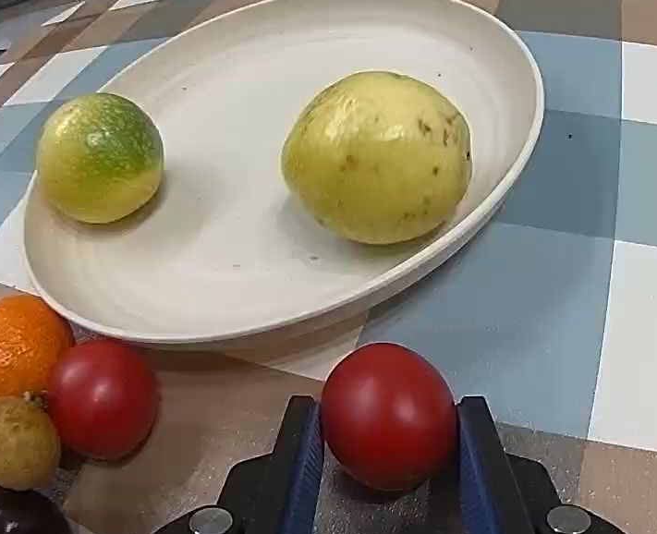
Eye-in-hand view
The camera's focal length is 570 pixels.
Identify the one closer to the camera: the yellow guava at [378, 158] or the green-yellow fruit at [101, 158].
yellow guava
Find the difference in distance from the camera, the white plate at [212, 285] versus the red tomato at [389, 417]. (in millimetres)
85
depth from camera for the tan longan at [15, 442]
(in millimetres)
134
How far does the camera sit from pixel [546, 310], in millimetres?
164
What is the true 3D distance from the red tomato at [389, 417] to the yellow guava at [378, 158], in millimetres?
75
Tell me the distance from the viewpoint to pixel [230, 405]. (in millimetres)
171
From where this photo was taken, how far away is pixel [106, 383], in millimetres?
152
